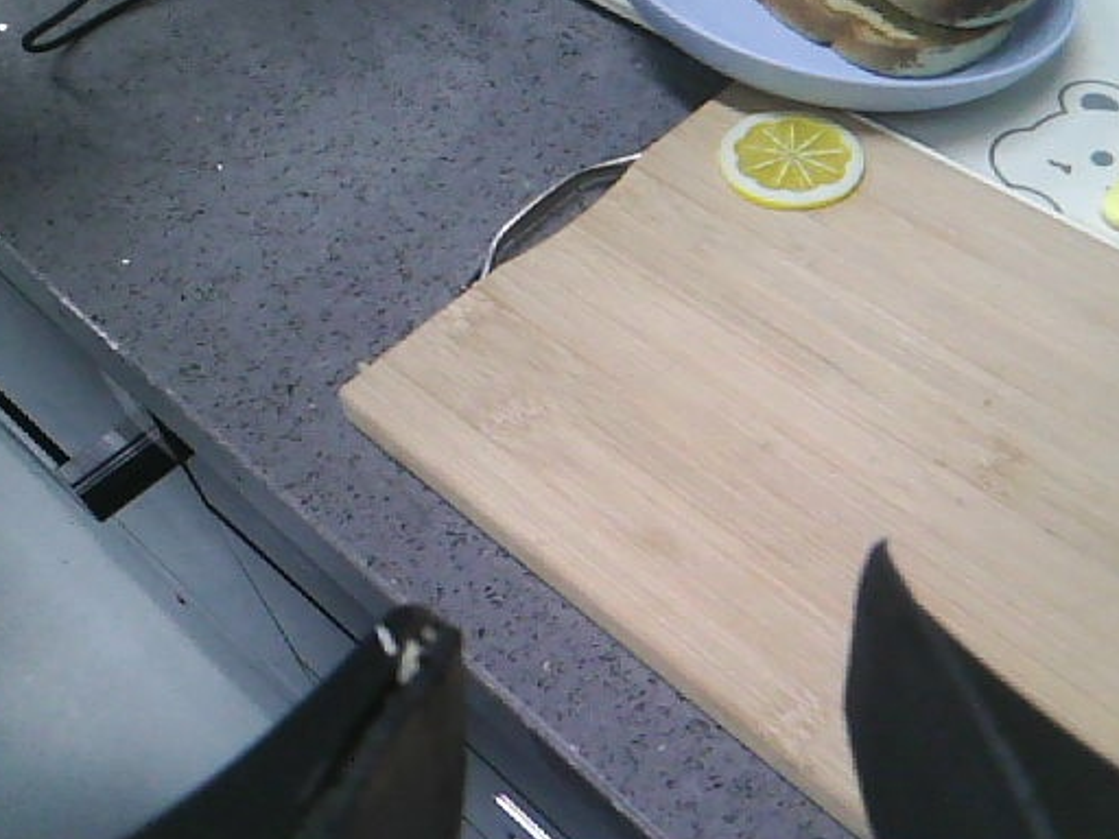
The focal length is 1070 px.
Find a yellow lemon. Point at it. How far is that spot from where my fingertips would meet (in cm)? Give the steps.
Where the fingertips would meet: at (654, 676), depth: about 11.7 cm
Yellow lemon: at (787, 160), depth: about 43.5 cm
Forward = object depth - fingertip depth = 43.5 - 11.7 = 31.8 cm
Right of the fingertips: about 6.2 cm
Down from the fingertips: about -12.1 cm
Distance = sqrt(forward^2 + right^2 + down^2) = sqrt(31.8^2 + 6.2^2 + (-12.1)^2) = 34.6 cm
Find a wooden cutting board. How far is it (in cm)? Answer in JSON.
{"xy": [713, 394], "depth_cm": 36.7}
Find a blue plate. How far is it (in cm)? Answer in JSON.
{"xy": [761, 57], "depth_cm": 43.4}
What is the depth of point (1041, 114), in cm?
48.0
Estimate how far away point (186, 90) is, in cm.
48.9
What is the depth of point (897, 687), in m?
0.096
